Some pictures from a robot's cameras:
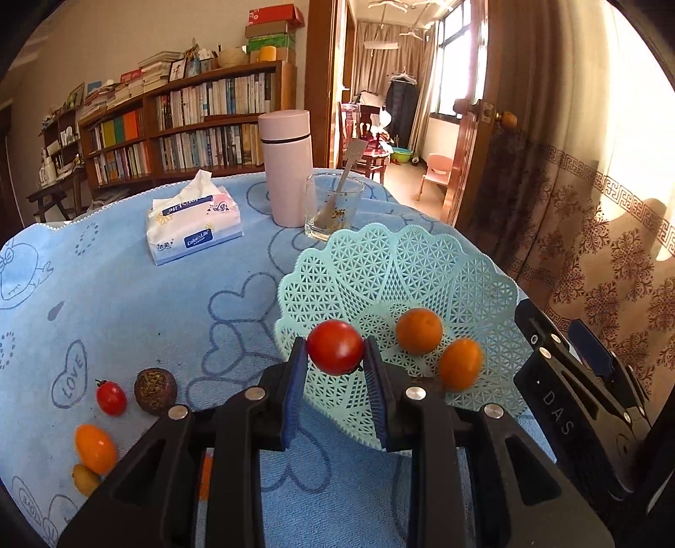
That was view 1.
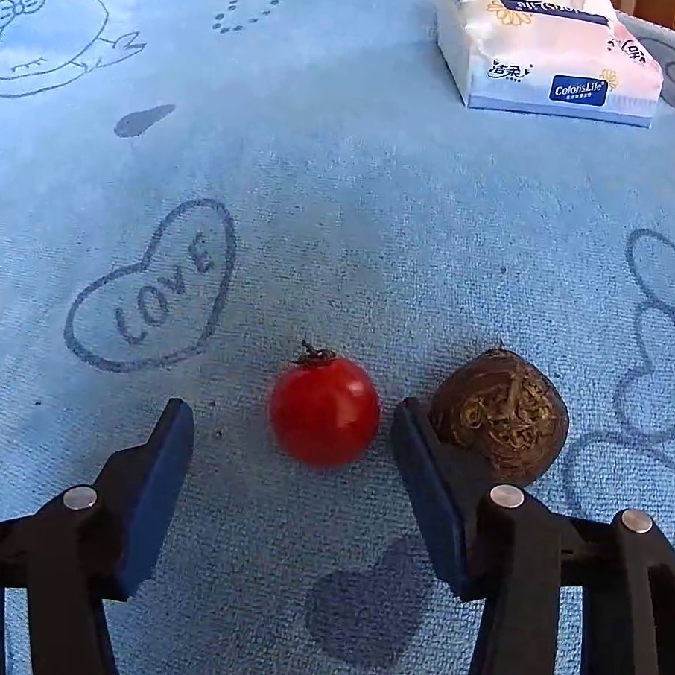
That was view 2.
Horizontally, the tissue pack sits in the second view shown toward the right.
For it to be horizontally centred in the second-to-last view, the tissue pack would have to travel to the right.
